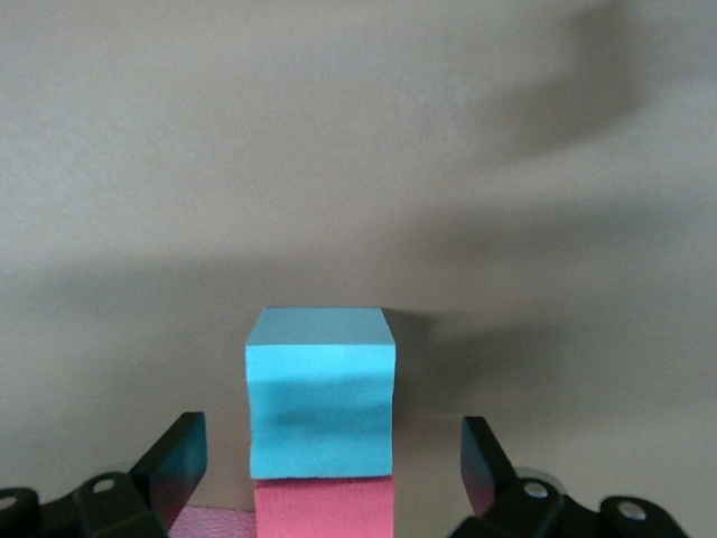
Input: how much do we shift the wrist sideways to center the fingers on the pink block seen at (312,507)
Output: 0.011 m left
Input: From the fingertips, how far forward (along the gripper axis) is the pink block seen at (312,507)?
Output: roughly 0.017 m
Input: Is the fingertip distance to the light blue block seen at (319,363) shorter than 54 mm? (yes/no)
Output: yes
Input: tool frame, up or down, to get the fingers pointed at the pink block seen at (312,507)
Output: down
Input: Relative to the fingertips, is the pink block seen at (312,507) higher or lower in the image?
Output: lower
